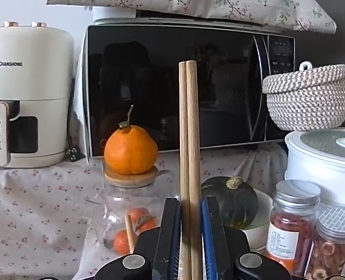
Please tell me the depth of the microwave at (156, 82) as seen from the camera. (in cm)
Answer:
Approximately 51.7 centimeters.
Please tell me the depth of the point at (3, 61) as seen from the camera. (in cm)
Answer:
Approximately 47.2 centimeters.
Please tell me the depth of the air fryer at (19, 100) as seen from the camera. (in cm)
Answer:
Approximately 49.6 centimeters.
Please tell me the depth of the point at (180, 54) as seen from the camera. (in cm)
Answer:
Approximately 51.6 centimeters.
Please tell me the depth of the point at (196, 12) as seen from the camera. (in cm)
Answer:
Approximately 49.1 centimeters.
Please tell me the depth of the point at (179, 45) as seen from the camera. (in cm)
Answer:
Approximately 50.9 centimeters.
